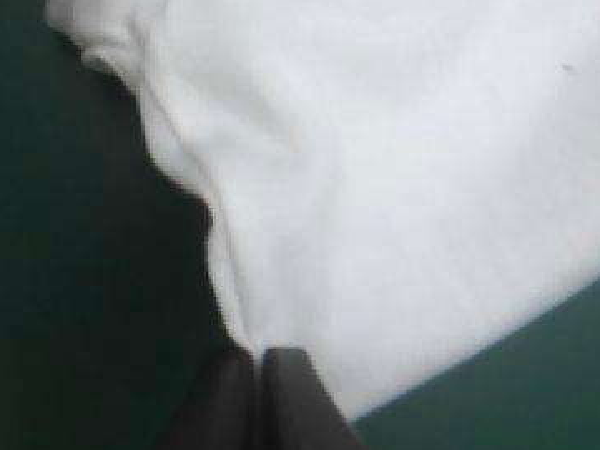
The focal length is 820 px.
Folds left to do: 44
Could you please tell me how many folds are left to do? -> There are 44 folds left to do.
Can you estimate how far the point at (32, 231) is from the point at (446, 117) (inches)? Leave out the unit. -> 3.9
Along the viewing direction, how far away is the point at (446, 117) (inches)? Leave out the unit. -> 7.5
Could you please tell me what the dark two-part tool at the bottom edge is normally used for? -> Gripping and holding things
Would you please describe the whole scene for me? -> A piece of white fabric with a wavy, slightly folded left edge fills much of the view against a dark green background. The dark jaws of a gripper reach in from the bottom, at the lower corner of the fabric. The picture is rather blurry.
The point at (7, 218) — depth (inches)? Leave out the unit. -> 7.3
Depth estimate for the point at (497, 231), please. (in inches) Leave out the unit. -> 7.5
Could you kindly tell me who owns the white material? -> I can't tell from the photo who owns it.
